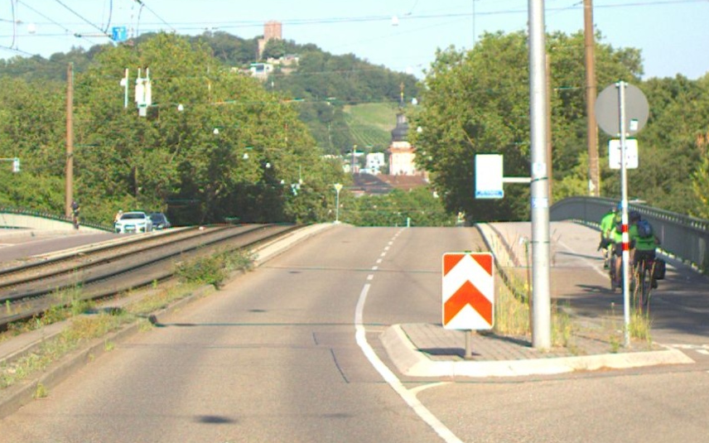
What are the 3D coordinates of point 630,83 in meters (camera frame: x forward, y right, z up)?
(31.27, 3.02, 1.50)

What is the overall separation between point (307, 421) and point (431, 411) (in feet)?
5.80

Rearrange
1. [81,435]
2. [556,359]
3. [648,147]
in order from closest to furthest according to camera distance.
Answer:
1. [81,435]
2. [556,359]
3. [648,147]

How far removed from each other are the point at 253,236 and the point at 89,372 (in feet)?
150

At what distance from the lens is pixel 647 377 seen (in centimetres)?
2784

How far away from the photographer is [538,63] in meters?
28.7

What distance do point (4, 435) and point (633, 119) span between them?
520 inches

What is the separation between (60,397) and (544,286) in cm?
1173

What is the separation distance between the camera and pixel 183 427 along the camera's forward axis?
2067cm

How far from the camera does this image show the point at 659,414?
902 inches

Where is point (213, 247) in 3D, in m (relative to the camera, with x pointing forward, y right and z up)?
(60.29, -3.01, -0.55)

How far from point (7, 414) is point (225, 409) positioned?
299 centimetres

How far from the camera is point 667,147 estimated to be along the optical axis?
31.3 meters

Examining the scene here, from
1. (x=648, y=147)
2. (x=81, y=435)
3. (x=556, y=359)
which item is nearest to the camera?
(x=81, y=435)

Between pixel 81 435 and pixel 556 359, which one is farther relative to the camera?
pixel 556 359

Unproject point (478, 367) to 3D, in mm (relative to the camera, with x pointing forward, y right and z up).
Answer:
(28246, 1226, -1438)

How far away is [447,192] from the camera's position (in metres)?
28.7

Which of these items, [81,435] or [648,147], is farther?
[648,147]

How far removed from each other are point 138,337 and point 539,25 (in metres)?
8.19

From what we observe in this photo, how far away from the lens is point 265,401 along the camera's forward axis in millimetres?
23986

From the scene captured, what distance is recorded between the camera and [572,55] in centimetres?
3075

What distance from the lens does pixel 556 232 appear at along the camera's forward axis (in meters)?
30.5
